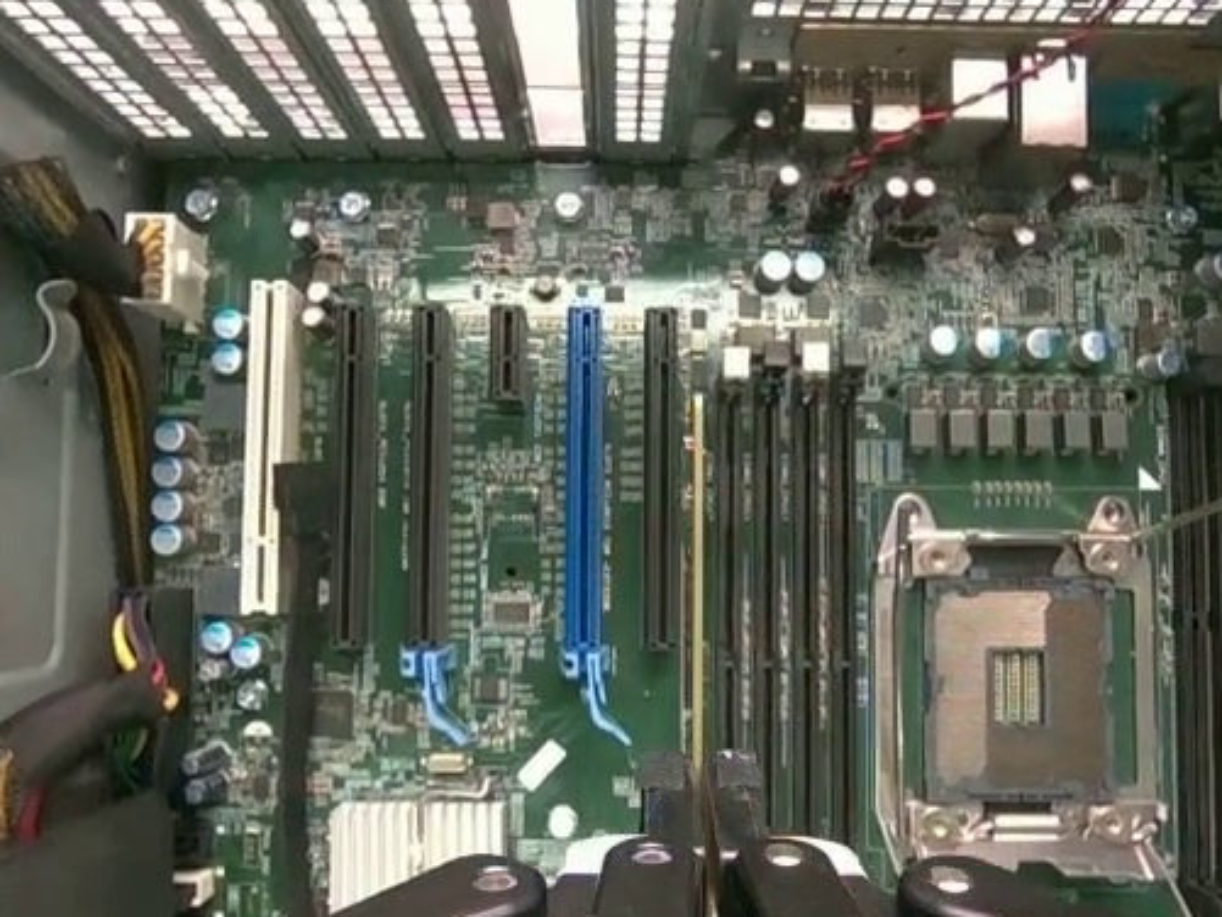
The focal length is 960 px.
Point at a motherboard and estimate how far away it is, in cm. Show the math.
Location: (771, 462)
Opposite edges: (157, 557), (1201, 531)
Apparent size = sqrt((1201 - 157)^2 + (557 - 531)^2) = 1044 px
Real size: about 27.9 cm
Distance = focal length * real size / apparent size = 960 * 27.9 / 1044 = 25.7 cm
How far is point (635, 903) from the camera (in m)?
0.10
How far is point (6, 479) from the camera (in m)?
0.21
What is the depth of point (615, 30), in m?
0.20
